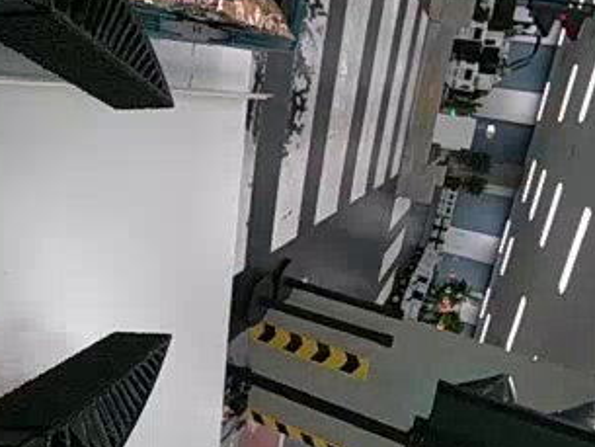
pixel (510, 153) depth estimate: 13.50 m
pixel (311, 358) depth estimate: 2.61 m
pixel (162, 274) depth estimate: 0.58 m
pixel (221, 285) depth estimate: 0.73 m
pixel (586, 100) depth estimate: 7.24 m
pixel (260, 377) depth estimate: 1.86 m
